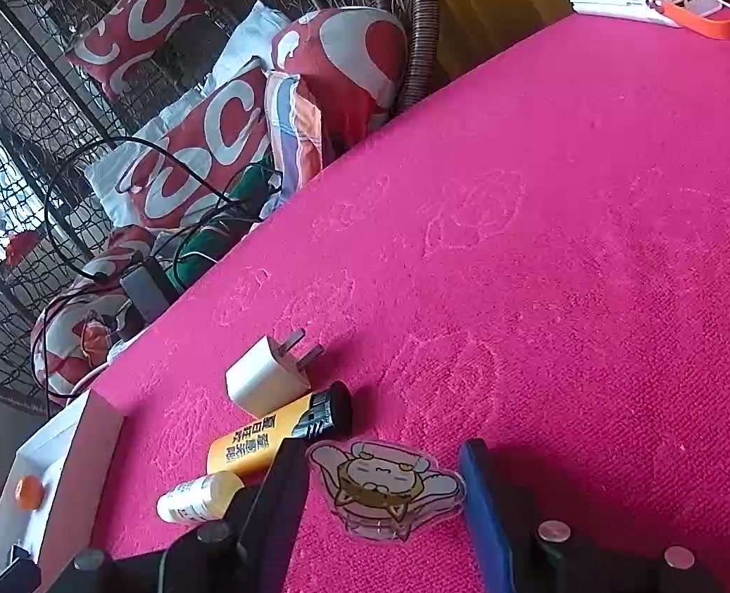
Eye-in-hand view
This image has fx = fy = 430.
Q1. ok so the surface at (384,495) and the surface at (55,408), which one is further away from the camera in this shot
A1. the surface at (55,408)

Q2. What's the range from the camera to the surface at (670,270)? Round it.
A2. 0.12 m

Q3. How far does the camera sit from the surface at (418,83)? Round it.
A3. 0.37 m

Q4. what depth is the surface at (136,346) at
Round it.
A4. 0.42 m

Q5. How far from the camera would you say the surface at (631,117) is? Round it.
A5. 0.18 m

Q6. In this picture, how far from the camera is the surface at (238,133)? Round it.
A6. 0.73 m

